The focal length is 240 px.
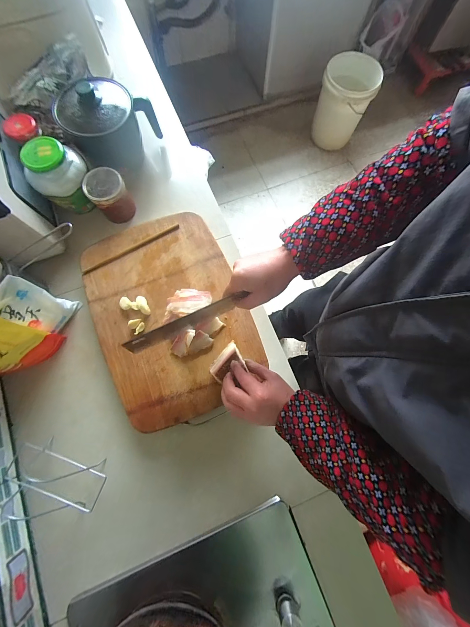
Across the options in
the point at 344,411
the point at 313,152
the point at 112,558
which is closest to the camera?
the point at 344,411

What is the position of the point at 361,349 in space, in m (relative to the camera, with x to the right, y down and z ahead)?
(0.152, 0.043, 0.294)

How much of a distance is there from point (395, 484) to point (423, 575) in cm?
7.7

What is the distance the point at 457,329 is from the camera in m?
0.175

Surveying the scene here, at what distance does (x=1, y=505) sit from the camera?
0.422 meters

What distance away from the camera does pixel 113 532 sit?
0.456 metres

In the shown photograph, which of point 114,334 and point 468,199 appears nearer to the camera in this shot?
point 468,199

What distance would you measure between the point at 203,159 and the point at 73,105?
32.1 cm

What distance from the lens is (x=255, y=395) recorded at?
0.370 metres

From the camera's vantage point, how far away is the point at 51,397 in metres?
0.512

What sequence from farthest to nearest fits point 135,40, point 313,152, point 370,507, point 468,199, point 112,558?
point 313,152
point 135,40
point 112,558
point 370,507
point 468,199

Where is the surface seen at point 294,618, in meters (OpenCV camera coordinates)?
(0.096, 0.491, 0.395)

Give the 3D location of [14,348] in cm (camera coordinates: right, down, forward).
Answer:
(-40.0, 6.3, 44.4)

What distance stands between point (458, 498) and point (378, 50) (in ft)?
8.760

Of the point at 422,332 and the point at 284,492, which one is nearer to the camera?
the point at 422,332

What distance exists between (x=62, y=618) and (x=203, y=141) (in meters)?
1.951

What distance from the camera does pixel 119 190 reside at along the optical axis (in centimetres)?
52.2

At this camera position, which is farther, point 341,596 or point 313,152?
point 313,152

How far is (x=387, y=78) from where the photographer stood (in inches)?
72.48

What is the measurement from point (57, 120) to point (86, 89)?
0.092 m

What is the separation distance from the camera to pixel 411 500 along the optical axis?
0.269 meters

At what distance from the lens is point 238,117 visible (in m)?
1.579

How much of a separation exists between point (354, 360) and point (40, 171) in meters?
0.666
